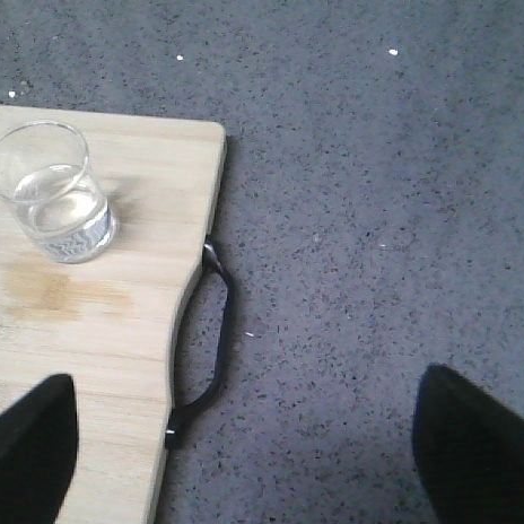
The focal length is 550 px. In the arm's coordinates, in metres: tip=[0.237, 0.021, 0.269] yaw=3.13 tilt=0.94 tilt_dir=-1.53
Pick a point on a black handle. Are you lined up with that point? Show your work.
Black handle: pixel (225, 339)
Spot straight below the gripper: (281, 521)
Error right in the picture ~ -0.024 m
Error up in the picture ~ 0.082 m
Picture right, in the arm's axes = (cos(yaw), sin(yaw)) = (cos(3.13), sin(3.13)) = (-1.000, 0.012)
Picture up, in the arm's axes = (-sin(yaw), cos(yaw)) = (-0.012, -1.000)
Move = error right * picture right + error up * picture up = -0.024 * (-1.000, 0.012) + 0.082 * (-0.012, -1.000) = (0.023, -0.082) m
New position = tip + move = (0.237, 0.021) + (0.023, -0.082) = (0.260, -0.061) m
Length of the move = sqrt(0.023**2 + (-0.082)**2) = 0.085 m
Lined up (within 0.02 m)? 0.085 >= 0.02, so no
